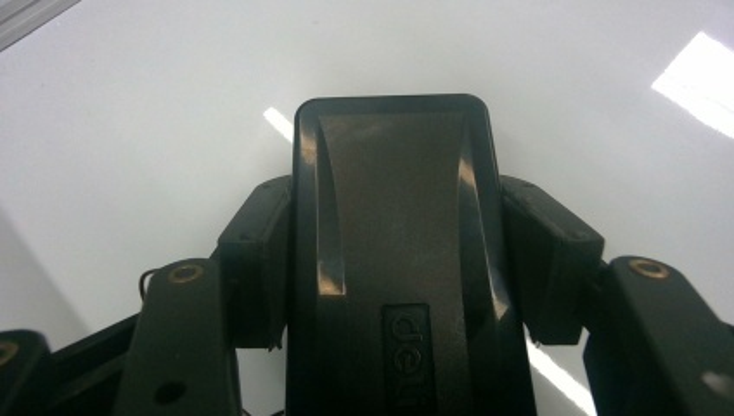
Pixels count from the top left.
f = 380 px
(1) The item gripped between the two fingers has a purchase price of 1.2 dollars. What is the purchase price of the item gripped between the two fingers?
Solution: Its purchase price is 1.2 dollars.
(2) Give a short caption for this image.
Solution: Gripper holding a black object
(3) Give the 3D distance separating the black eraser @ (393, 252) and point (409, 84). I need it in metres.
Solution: 0.084 m
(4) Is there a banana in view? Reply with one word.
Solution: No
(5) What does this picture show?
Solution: A black gripper holds a dark rectangular object with rounded corners and raised lettering between its two fingers, above a shiny white surface.
